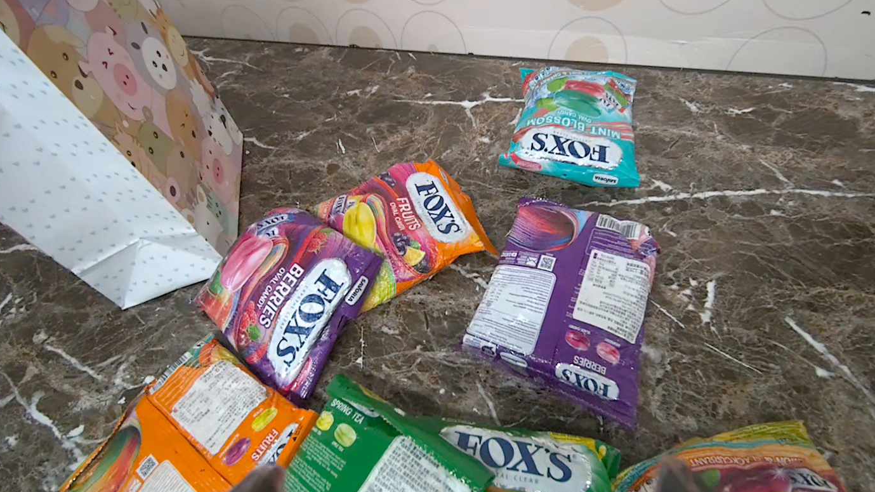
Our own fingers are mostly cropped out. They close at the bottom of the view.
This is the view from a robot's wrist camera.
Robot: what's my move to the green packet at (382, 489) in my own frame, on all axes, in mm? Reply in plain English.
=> 48 mm left, 143 mm down and 100 mm forward from the fingertips.
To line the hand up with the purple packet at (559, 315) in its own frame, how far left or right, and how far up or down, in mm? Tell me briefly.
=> Move the gripper 71 mm right and 99 mm down.
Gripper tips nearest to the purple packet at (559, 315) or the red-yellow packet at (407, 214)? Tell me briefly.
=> The purple packet is the closer one.
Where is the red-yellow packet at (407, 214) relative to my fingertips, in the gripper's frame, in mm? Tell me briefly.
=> Go 52 mm left, 67 mm down and 302 mm forward.
